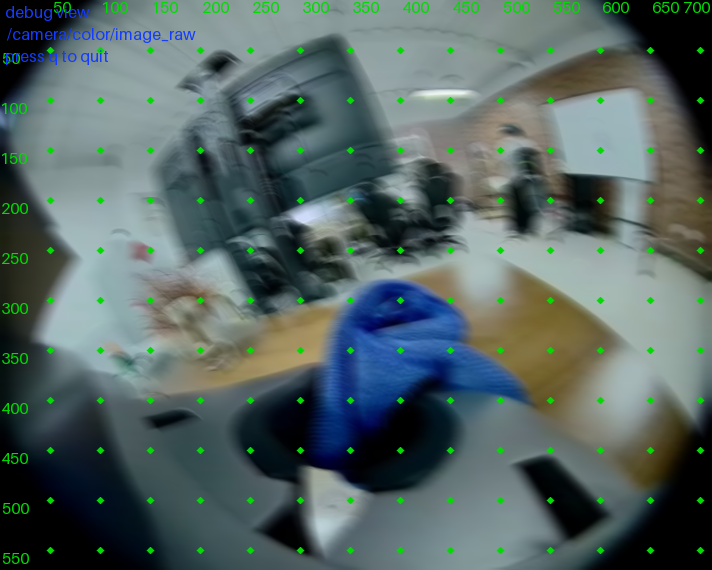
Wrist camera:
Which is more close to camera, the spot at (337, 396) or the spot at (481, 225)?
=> The spot at (337, 396).
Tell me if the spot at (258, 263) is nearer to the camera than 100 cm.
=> No.
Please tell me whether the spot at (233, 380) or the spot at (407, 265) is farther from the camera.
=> The spot at (407, 265).
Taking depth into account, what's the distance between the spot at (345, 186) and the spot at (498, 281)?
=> 47.9 cm.
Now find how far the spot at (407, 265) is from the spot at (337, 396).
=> 215.4 cm.
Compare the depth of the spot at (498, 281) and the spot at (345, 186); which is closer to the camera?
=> The spot at (498, 281).
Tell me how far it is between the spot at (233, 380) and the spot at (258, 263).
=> 261.6 cm.
